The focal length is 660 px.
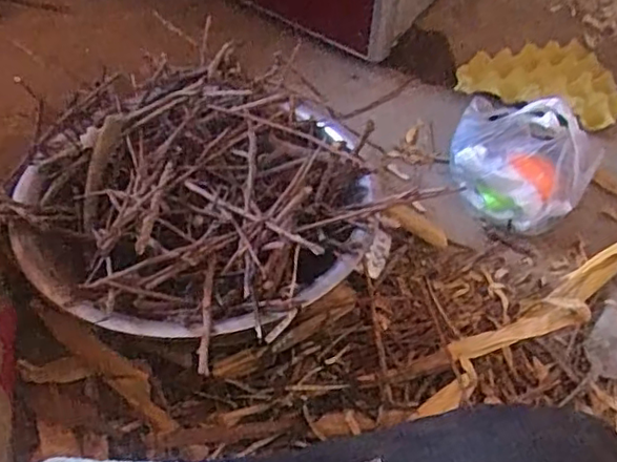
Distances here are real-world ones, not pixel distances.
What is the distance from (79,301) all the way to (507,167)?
0.549 meters

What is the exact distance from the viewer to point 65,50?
1.062 meters

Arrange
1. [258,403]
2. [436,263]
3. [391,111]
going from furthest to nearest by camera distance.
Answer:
1. [391,111]
2. [436,263]
3. [258,403]

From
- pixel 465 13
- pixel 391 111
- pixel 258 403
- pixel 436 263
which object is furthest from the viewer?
pixel 465 13

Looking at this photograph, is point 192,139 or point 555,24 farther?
point 555,24

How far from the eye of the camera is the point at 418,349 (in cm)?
76.8

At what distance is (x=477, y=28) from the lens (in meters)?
1.101

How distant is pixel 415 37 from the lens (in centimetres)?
106.4

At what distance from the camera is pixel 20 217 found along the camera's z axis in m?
0.684

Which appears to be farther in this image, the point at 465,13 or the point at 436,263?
the point at 465,13

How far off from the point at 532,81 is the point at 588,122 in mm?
104

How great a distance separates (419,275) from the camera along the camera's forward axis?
84.5 centimetres

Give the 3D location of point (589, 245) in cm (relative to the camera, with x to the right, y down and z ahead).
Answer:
(37.8, 1.9, 89.2)

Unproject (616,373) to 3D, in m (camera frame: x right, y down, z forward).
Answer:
(0.365, 0.169, 0.784)

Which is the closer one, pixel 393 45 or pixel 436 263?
pixel 436 263

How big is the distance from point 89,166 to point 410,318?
16.10 inches

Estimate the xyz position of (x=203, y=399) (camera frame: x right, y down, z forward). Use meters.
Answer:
(-0.116, 0.185, 0.727)

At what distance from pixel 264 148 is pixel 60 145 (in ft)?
0.774

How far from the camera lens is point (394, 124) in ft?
3.199

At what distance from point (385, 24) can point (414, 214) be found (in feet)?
0.926

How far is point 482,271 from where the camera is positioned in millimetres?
863

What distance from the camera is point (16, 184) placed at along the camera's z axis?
2.416 ft

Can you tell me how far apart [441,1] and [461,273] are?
19.83 inches
